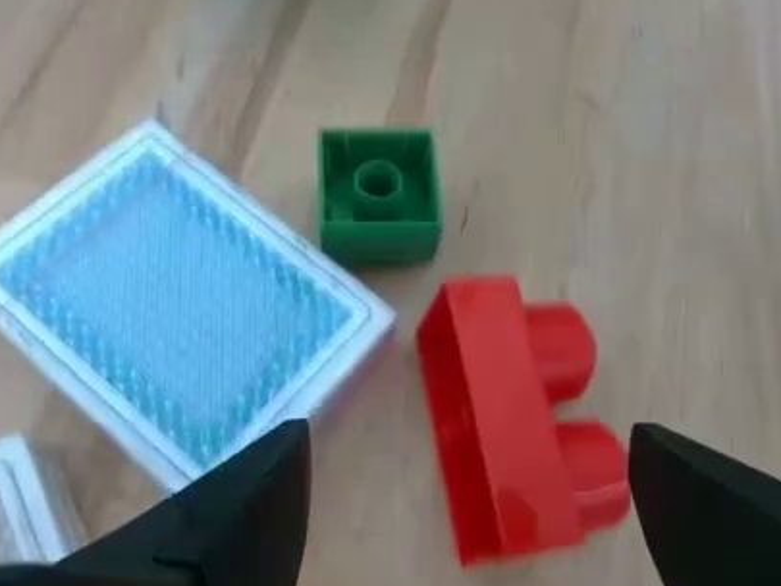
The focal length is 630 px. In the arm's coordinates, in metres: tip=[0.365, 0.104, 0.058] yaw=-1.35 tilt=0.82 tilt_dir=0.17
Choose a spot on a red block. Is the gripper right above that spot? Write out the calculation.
Red block: at (537, 479)
Spot straight below the gripper: (448, 507)
Error right in the picture ≈ 0.018 m
Error up in the picture ≈ 0.002 m
Picture right, in the arm's axes = (cos(yaw), sin(yaw)) = (cos(-1.35), sin(-1.35)) = (0.219, -0.976)
Picture up, in the arm's axes = (-sin(yaw), cos(yaw)) = (0.976, 0.219)
Move = error right · picture right + error up · picture up = 0.018 · (0.219, -0.976) + 0.002 · (0.976, 0.219) = (0.006, -0.017) m
New position = tip + move = (0.365, 0.104) + (0.006, -0.017) = (0.371, 0.087) m
Length of the move = √(0.006² + (-0.017)²) = 0.018 m
Lined up (within 0.02 m)? 0.018 < 0.02, so yes
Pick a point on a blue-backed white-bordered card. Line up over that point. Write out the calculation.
Blue-backed white-bordered card: at (172, 305)
Spot straight below the gripper: (448, 507)
Error right in the picture ≈ -0.068 m
Error up in the picture ≈ 0.044 m
Picture right, in the arm's axes = (cos(yaw), sin(yaw)) = (cos(-1.35), sin(-1.35)) = (0.219, -0.976)
Picture up, in the arm's axes = (-sin(yaw), cos(yaw)) = (0.976, 0.219)
Move = error right · picture right + error up · picture up = -0.068 · (0.219, -0.976) + 0.044 · (0.976, 0.219) = (0.028, 0.076) m
New position = tip + move = (0.365, 0.104) + (0.028, 0.076) = (0.393, 0.180) m
Length of the move = √(0.028² + 0.076²) = 0.081 m
Already lined up (within 0.02 m)? 0.081 ≥ 0.02, so no
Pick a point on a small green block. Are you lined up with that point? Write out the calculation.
Small green block: at (378, 162)
Spot straight below the gripper: (448, 507)
Error right in the picture ≈ -0.020 m
Error up in the picture ≈ 0.086 m
Picture right, in the arm's axes = (cos(yaw), sin(yaw)) = (cos(-1.35), sin(-1.35)) = (0.219, -0.976)
Picture up, in the arm's axes = (-sin(yaw), cos(yaw)) = (0.976, 0.219)
Move = error right · picture right + error up · picture up = -0.020 · (0.219, -0.976) + 0.086 · (0.976, 0.219) = (0.080, 0.038) m
New position = tip + move = (0.365, 0.104) + (0.080, 0.038) = (0.445, 0.142) m
Length of the move = √(0.080² + 0.038²) = 0.089 m
Lined up (within 0.02 m)? 0.089 ≥ 0.02, so no
